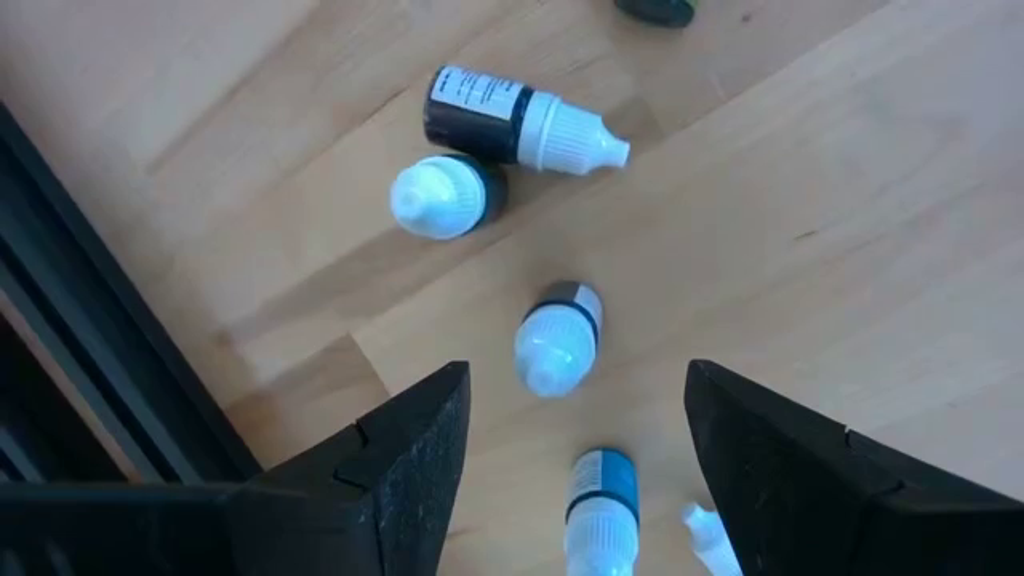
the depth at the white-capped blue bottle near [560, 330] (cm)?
12.0 cm
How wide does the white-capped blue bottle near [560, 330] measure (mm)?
19 mm
